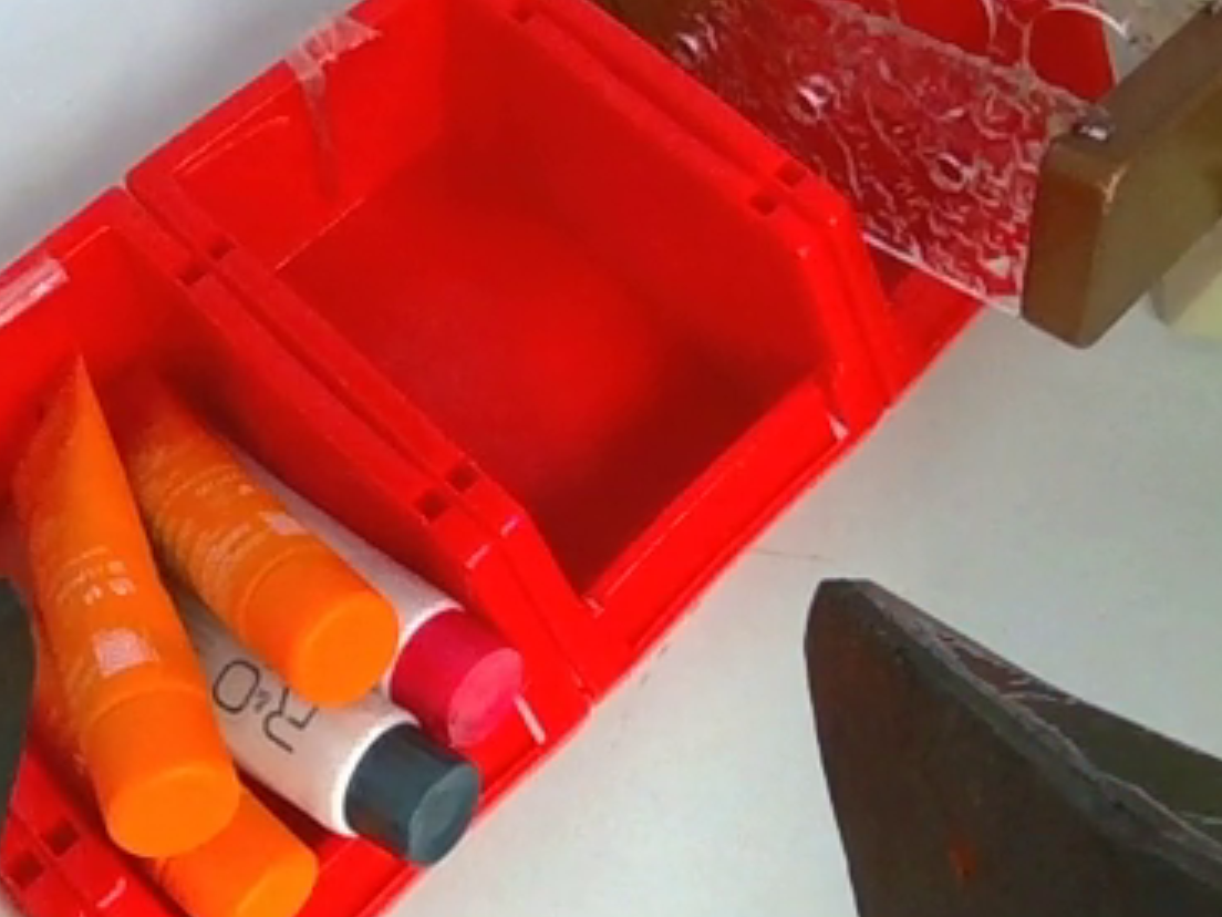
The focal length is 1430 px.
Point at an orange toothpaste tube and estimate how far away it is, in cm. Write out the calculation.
Position in the image: (297, 603)
Opposite edges: (198, 597), (283, 508)
Size in pixels = √((283 − 198)² + (597 − 508)²) = 123 px
Physical size ≈ 2.9 cm
Depth = focal length × physical size ÷ size in pixels = 1430 × 2.9 ÷ 123 = 33.7 cm
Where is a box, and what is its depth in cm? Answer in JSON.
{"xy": [493, 284], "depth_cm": 44.7}
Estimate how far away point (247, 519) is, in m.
0.335
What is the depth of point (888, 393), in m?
0.404
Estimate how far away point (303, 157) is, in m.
0.419
